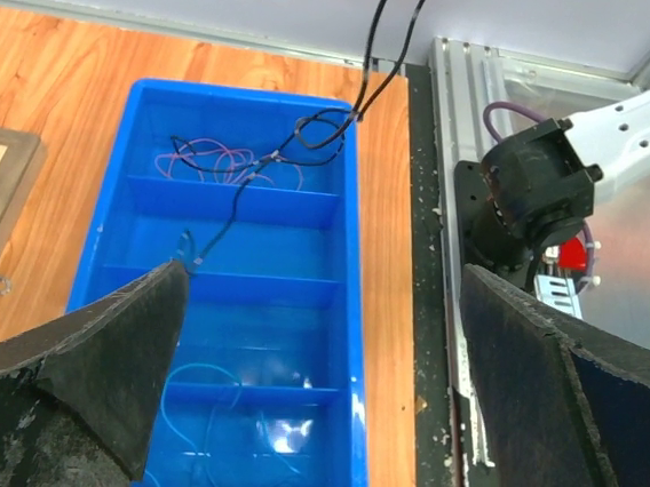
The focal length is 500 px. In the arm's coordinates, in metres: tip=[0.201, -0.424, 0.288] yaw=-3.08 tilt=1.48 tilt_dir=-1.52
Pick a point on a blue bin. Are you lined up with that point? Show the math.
Blue bin: pixel (268, 432)
Where the gripper would land if it went straight down: (281, 436)
Offset right in the image ≈ -0.010 m
Offset up in the image ≈ 0.003 m
Image right, in the arm's axes = (cos(yaw), sin(yaw)) = (cos(-3.08), sin(-3.08)) = (-0.998, -0.062)
Image up, in the arm's axes = (-sin(yaw), cos(yaw)) = (0.062, -0.998)
Move = offset right × image right + offset up × image up = -0.010 × (-0.998, -0.062) + 0.003 × (0.062, -0.998) = (0.010, -0.002) m
Goal = tip + move = (0.201, -0.424) + (0.010, -0.002) = (0.211, -0.426) m
Length of the move = √(0.010² + (-0.002)²) = 0.010 m
Lined up (within 0.02 m)? 0.010 < 0.02, so yes
